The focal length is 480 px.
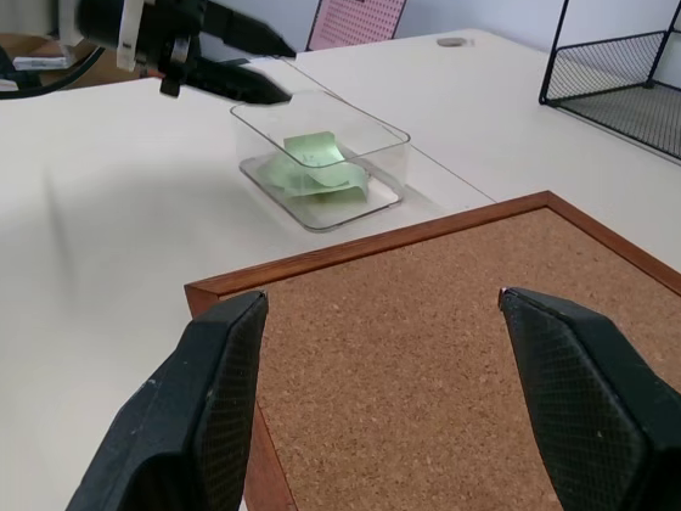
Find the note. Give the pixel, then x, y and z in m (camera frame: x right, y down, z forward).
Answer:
(315, 150), at (-0.022, -0.091, 0.416)

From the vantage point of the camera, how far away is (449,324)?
269 mm

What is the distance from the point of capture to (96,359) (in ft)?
0.831

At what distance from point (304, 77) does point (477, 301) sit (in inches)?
17.43

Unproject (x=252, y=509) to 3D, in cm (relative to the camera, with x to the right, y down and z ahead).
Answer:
(-3.5, 10.1, 18.7)

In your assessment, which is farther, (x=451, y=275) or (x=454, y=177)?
(x=454, y=177)

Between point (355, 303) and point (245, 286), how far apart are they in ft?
0.230

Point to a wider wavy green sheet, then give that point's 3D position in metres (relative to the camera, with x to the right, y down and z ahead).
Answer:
(326,183), at (-0.011, -0.054, 0.363)

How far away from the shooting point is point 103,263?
1.036ft

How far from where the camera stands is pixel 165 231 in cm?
34.2

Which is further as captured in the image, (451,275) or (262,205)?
(262,205)

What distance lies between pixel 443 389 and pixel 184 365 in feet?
0.614

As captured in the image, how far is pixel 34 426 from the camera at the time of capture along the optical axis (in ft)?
0.728

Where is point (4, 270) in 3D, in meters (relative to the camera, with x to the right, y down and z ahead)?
(-0.224, 0.010, 0.314)

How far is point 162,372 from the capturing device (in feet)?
0.221

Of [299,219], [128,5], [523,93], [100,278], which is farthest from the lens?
[523,93]

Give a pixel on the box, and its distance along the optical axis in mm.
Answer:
(386,151), 370 mm

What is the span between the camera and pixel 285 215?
35.7 cm

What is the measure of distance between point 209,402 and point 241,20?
33.4 centimetres

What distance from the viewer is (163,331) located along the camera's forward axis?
0.268m
